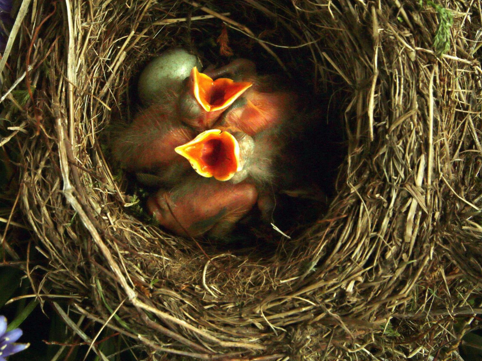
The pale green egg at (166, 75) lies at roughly 20.4 cm from the camera.
